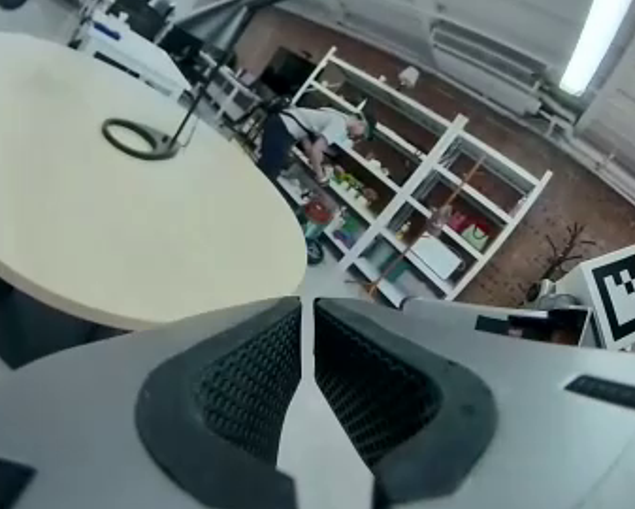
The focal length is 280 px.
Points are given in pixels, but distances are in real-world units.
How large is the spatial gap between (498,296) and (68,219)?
347.3 centimetres

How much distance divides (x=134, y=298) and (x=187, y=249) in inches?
5.54

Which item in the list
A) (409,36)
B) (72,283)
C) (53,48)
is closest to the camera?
(72,283)

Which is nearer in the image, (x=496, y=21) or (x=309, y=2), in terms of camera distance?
(x=496, y=21)

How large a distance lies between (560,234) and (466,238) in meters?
1.20

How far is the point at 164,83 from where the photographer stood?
1.16 m

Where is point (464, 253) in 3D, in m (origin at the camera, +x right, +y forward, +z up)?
(1.425, 2.677, -0.046)

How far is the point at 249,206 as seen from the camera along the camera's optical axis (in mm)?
708

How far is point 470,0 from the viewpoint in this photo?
5.746 ft

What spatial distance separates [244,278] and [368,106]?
3.68 metres

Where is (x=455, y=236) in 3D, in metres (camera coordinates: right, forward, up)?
(1.264, 2.527, 0.117)

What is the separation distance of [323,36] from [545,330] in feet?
16.55

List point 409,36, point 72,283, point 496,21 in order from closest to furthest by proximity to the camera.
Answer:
point 72,283, point 496,21, point 409,36

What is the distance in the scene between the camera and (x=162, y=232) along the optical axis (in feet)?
1.32

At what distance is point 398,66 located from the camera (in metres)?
3.29

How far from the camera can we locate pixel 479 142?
7.902 feet

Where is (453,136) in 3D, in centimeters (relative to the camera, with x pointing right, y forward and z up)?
(135.6, 246.7, 108.3)

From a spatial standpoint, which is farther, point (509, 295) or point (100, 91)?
point (509, 295)

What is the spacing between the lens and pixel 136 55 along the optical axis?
100.3 centimetres

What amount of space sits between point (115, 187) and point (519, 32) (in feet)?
10.31

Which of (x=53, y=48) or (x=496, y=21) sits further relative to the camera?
(x=496, y=21)

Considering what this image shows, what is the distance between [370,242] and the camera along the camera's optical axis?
9.599 feet

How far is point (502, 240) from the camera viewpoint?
7.598 feet
